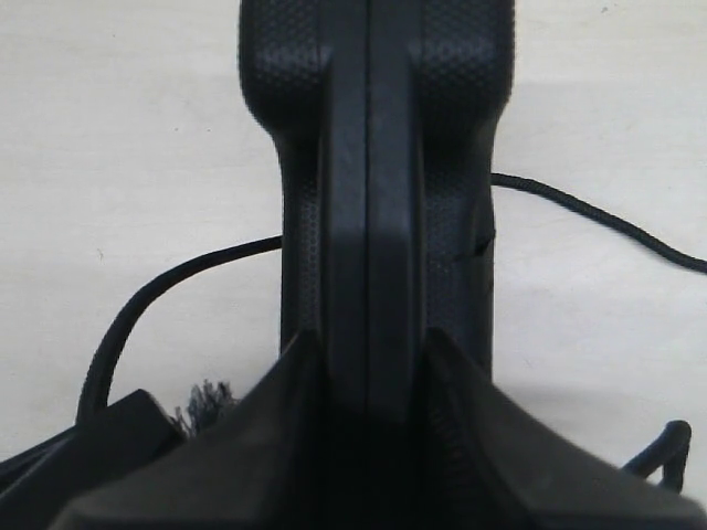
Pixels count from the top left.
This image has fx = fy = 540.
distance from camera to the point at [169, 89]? About 0.348 m.
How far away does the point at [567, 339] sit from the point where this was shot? About 0.306 m.
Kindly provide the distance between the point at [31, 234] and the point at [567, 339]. About 0.330 m.
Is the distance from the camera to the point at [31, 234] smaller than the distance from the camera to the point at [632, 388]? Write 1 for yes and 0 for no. 0
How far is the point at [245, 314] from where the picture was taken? About 0.326 m.
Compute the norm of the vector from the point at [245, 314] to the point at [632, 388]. About 0.221 m.
